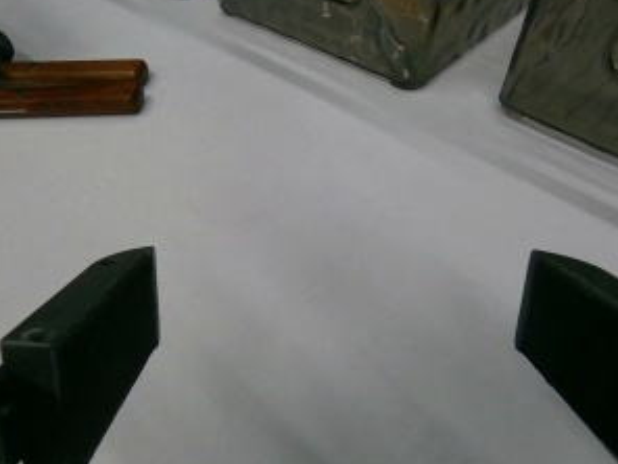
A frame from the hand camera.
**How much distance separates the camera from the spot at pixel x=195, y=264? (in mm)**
160

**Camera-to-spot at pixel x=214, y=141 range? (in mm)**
203

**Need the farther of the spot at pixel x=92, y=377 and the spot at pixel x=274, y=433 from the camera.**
spot at pixel x=274, y=433

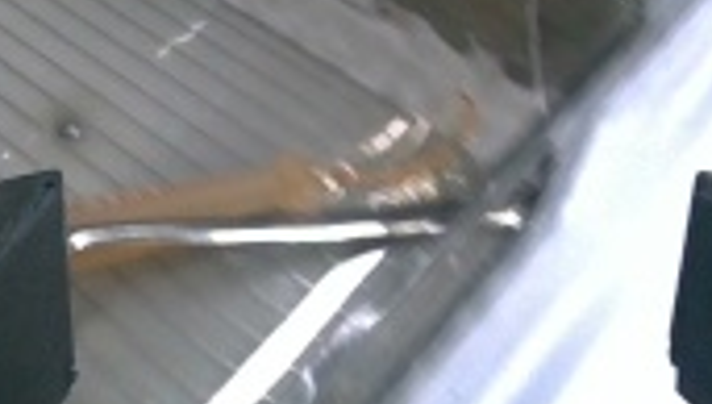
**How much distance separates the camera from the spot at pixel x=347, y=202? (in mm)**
258

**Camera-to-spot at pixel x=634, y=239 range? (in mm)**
264

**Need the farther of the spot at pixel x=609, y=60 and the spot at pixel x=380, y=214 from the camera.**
spot at pixel x=380, y=214

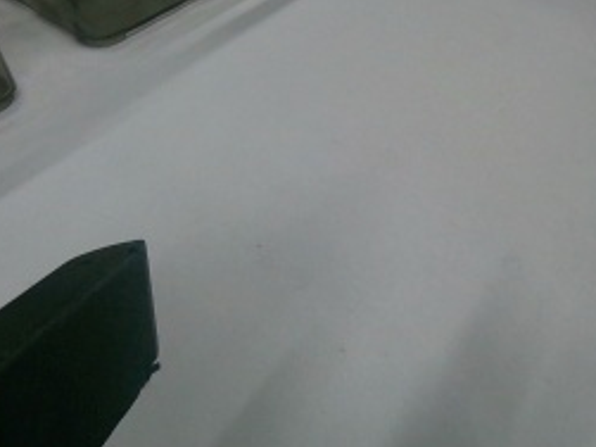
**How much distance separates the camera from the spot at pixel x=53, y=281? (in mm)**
78

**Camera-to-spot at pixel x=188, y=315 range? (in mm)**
142

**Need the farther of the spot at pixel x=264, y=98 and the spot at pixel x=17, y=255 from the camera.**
spot at pixel x=264, y=98

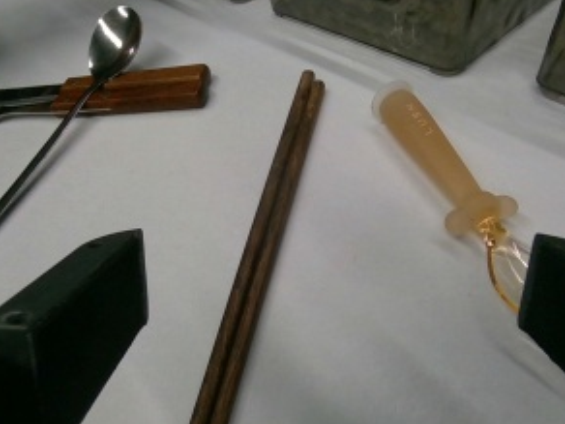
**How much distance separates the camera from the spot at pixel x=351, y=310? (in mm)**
143

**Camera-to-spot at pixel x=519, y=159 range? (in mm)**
172

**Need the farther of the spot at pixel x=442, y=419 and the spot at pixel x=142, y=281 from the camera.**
spot at pixel x=442, y=419

